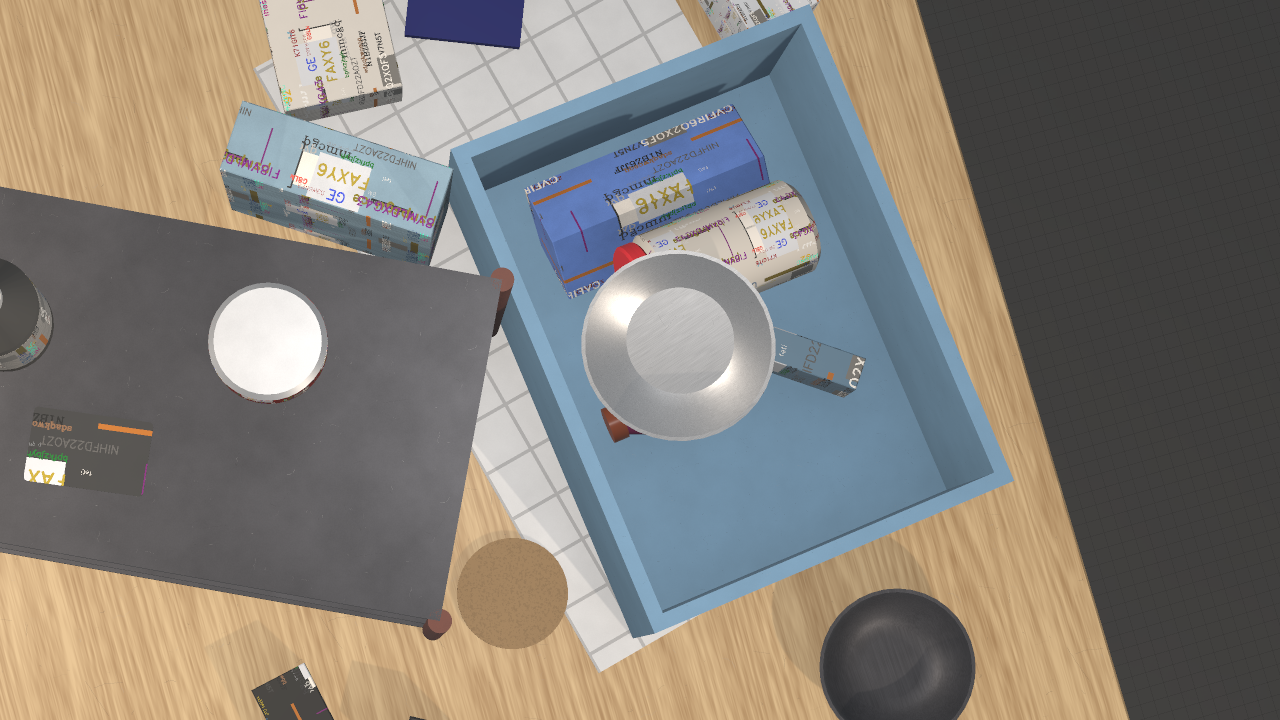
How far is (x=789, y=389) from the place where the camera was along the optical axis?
2772 millimetres

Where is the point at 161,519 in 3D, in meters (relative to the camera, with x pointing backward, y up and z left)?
(-2.406, -0.115, 0.344)

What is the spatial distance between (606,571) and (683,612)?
8.29 inches

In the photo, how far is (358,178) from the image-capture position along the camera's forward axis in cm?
254.9

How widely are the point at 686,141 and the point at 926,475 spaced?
0.343m

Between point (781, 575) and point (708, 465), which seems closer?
point (781, 575)

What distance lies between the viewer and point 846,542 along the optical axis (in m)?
2.545

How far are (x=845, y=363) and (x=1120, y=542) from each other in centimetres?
92.5

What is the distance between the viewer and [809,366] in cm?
270.1

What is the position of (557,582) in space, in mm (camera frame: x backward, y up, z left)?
(-2741, -182, 68)

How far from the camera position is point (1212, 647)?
3537mm

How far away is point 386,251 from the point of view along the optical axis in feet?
8.891

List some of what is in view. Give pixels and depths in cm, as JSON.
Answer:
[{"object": "can", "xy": [268, 343], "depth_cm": 238.9}]

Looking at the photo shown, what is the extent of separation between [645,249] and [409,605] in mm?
391

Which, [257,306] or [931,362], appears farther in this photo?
[931,362]

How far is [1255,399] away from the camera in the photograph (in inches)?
140.45

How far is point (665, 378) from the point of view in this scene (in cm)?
263.8
